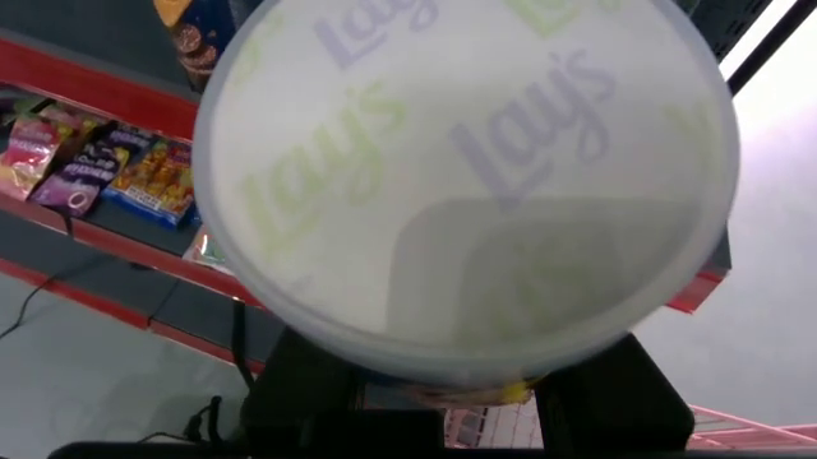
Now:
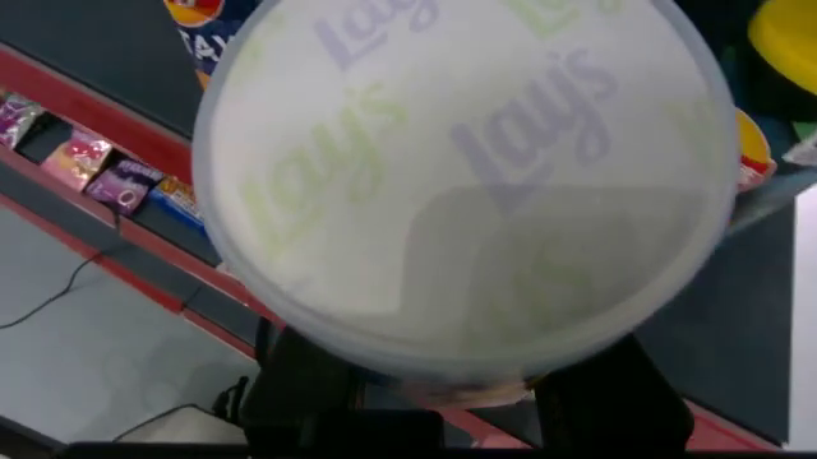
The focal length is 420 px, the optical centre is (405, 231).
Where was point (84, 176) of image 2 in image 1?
[28, 184]
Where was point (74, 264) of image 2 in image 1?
[23, 295]
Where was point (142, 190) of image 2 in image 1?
[93, 191]
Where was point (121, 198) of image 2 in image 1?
[71, 201]
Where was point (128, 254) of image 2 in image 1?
[83, 275]
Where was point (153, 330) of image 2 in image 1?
[120, 351]
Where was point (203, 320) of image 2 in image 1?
[173, 331]
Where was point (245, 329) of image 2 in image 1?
[219, 333]
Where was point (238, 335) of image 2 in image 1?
[212, 340]
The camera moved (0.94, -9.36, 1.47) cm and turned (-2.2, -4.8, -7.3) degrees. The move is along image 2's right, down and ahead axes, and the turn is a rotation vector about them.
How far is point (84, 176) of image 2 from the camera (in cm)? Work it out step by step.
Same point in image 1: (28, 184)
Lens distortion: small
Corrected for the turn = (28, 184) rotated by (2.2, 4.8, 7.3) degrees = (94, 129)
Disparity in y = 129 - 176 = -47 px
Pixels from centre = 129 - 231 = -102 px
Depth = (focal length · move down - pixels from centre · move ahead) / disparity = (420 · (-9.36) - (-102) · 1.47) / (-47) = (-3931.2 - (-149.94)) / (-47) = -3781.26 / (-47) = 80.5 cm
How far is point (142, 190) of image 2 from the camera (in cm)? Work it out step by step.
Same point in image 1: (93, 191)
Lens distortion: small
Corrected for the turn = (93, 191) rotated by (2.2, 4.8, 7.3) degrees = (151, 142)
Disparity in y = 142 - 190 = -48 px
Pixels from centre = 142 - 231 = -89 px
Depth = (focal length · move down - pixels from centre · move ahead) / disparity = (420 · (-9.36) - (-89) · 1.47) / (-48) = (-3931.2 - (-130.83)) / (-48) = -3800.37 / (-48) = 79.2 cm
